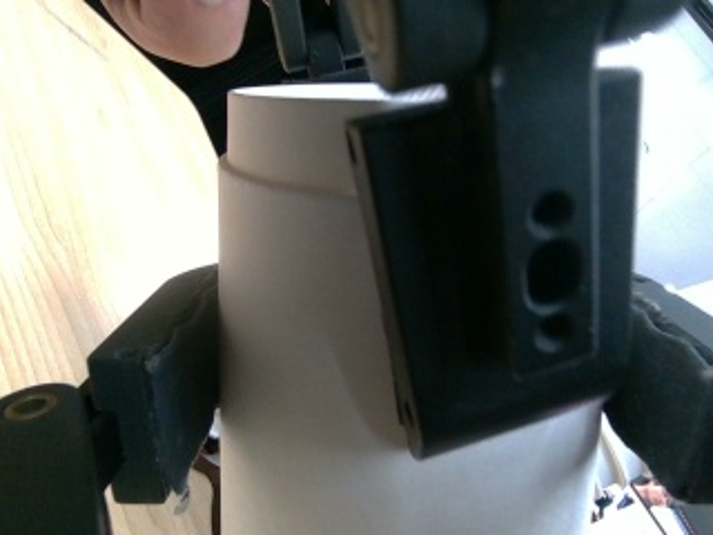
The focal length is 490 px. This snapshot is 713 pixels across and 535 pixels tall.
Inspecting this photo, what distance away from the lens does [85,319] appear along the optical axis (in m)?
0.256

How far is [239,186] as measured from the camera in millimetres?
67

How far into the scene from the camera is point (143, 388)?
2.55 inches

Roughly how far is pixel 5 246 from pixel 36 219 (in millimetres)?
34

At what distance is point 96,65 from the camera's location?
428 mm

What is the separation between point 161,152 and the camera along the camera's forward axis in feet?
1.539

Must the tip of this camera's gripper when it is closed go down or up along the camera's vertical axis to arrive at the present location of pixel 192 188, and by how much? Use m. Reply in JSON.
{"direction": "up", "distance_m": 0.088}

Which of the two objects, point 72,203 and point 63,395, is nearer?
point 63,395

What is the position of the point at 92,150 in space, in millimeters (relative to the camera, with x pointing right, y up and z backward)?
(-190, 85, -351)

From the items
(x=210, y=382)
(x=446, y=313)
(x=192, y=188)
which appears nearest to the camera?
(x=446, y=313)

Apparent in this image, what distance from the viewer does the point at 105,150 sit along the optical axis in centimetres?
36.9

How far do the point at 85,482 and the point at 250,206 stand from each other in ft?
0.123

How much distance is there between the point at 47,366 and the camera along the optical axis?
0.714 ft

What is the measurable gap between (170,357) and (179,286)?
2.1cm

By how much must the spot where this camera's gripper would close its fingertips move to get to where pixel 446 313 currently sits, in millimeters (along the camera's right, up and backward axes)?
(1, 1, 52)

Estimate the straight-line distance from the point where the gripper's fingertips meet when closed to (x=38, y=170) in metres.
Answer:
0.264

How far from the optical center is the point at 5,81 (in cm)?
29.3

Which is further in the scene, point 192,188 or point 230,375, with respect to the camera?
point 192,188

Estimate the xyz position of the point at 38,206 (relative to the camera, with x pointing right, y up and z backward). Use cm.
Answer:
(-17.3, 3.4, -26.5)

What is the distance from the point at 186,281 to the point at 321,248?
0.039m

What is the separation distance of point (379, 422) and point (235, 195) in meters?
0.037

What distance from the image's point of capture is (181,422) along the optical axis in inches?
2.89

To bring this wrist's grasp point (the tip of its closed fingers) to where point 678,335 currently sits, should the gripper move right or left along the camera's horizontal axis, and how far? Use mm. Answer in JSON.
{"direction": "right", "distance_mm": 36}

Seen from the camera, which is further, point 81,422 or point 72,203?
point 72,203

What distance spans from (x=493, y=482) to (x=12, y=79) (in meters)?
0.360

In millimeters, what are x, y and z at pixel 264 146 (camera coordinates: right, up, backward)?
(-12, 16, -63)

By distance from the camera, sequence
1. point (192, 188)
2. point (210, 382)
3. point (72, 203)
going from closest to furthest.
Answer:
point (210, 382), point (72, 203), point (192, 188)
